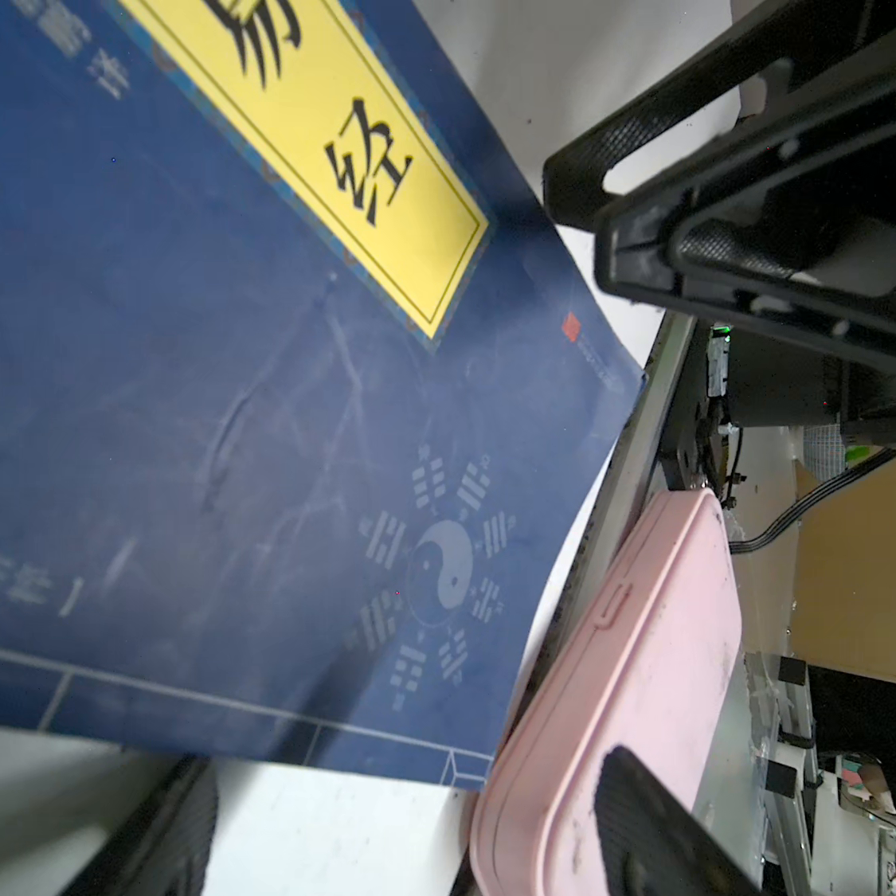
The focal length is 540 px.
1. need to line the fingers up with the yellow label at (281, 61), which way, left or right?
left
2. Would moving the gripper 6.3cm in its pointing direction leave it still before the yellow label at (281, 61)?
nope
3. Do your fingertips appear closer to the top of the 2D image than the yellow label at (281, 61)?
nope
